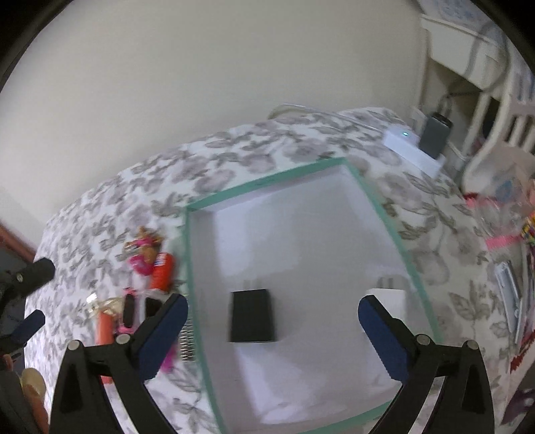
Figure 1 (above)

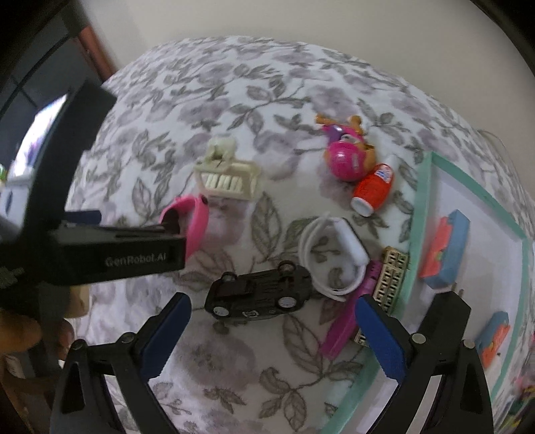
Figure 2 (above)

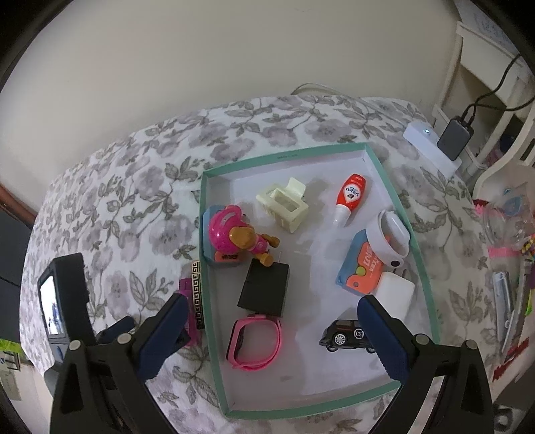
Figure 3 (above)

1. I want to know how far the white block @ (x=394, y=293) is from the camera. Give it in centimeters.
16.8 cm
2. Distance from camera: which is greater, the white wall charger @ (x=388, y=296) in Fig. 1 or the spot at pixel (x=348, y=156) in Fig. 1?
The spot at pixel (x=348, y=156) in Fig. 1
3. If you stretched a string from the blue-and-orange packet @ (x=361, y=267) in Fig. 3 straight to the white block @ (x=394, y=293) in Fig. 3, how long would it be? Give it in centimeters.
4.5 cm
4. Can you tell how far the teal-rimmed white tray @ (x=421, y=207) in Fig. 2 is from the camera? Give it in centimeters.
14.2 cm
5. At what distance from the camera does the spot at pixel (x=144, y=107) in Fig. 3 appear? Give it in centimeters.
36.3 cm
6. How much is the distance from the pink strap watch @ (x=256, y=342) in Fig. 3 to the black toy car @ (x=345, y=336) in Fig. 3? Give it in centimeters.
9.1 cm
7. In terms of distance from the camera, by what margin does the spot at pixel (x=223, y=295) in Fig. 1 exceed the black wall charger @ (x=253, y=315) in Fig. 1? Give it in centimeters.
4.2 cm
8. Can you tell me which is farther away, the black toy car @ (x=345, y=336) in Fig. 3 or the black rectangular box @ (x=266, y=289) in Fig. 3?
The black rectangular box
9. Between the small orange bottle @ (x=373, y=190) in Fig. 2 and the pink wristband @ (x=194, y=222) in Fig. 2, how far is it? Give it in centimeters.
14.4 cm
